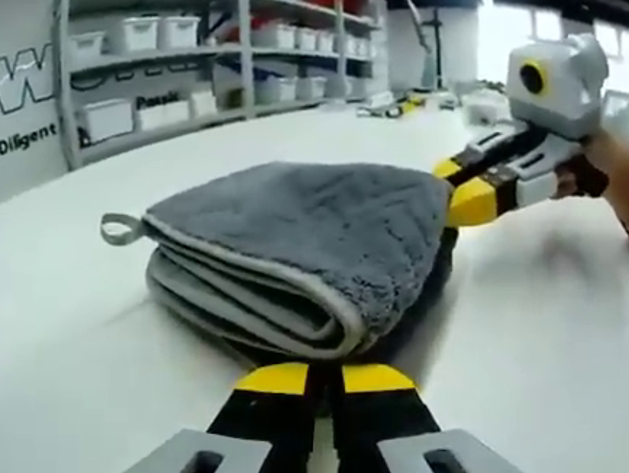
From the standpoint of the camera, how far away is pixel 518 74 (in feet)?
0.58

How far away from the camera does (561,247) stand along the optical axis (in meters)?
0.23

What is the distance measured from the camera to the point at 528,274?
20.5 cm

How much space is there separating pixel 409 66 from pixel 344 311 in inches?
235.66

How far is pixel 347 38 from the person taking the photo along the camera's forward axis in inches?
132.84

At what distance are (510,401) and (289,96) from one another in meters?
3.35

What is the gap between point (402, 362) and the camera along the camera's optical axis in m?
0.15

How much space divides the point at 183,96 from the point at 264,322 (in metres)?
3.02

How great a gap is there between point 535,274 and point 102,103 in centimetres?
241.7

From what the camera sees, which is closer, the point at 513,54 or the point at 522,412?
the point at 522,412

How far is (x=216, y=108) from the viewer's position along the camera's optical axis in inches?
107.09

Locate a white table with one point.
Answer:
[23, 341]

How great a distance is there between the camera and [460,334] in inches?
6.46

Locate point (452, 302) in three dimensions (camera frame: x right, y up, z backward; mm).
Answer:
(93, -45, -190)

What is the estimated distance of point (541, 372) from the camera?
0.414ft

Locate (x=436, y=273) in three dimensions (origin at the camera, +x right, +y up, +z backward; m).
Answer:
(0.087, -0.027, -0.206)

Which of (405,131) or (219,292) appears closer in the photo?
(219,292)

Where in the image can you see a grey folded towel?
[299,256]

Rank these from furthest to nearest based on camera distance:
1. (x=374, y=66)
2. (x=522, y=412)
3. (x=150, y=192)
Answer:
1. (x=374, y=66)
2. (x=150, y=192)
3. (x=522, y=412)
